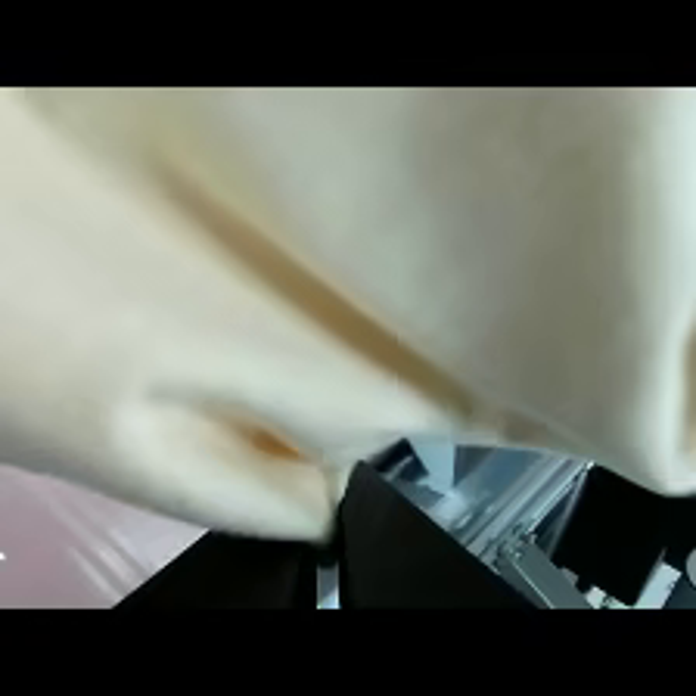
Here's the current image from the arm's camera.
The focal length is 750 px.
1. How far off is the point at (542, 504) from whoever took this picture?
51.7 cm.
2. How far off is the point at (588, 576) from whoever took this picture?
61.5 cm.
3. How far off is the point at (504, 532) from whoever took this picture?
48.6 cm.
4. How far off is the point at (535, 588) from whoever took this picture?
45.1 cm.
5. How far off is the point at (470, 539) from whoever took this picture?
45.8 cm.
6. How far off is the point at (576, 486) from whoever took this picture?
56.7 cm.
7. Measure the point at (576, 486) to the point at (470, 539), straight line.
14.9 cm.
